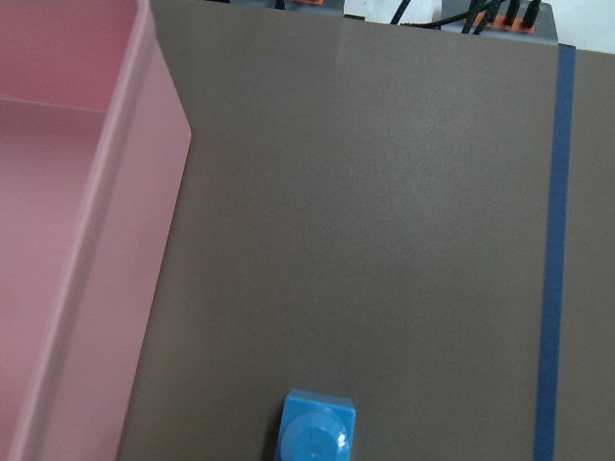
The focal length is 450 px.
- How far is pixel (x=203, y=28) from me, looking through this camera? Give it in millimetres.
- 286 mm.
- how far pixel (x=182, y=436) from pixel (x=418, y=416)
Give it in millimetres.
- 120 mm.
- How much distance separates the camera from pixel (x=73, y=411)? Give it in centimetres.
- 16.6 cm.
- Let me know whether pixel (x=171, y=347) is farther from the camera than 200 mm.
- Yes.
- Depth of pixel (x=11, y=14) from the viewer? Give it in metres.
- 0.199 m.
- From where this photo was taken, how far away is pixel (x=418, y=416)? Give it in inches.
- 9.0 in.
